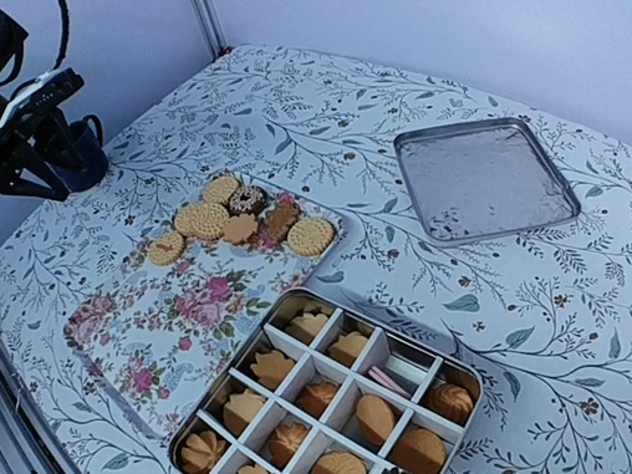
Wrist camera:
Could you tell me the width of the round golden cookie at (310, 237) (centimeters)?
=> 4.8 centimeters
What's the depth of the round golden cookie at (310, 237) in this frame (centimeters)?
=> 43.7 centimeters
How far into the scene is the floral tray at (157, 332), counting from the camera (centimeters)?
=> 41.1 centimeters
